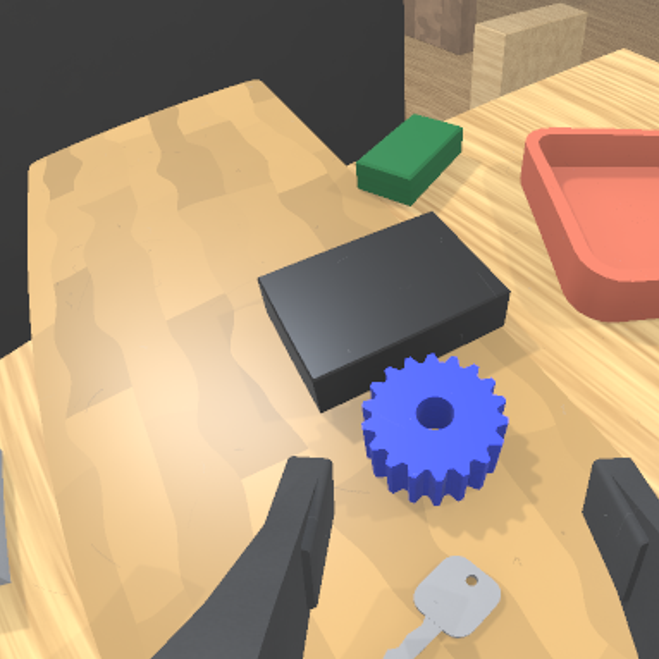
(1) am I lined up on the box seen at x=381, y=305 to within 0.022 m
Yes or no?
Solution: No.
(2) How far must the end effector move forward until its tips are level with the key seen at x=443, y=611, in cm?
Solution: The key seen at x=443, y=611 is 0.8 cm ahead.
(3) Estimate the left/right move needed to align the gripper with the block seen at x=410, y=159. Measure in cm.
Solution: Just about 1.2 cm left.
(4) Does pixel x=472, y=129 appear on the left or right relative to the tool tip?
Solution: right
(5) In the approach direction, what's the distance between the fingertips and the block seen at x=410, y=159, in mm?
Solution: 185 mm.
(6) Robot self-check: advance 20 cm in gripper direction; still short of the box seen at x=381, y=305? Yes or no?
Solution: No.
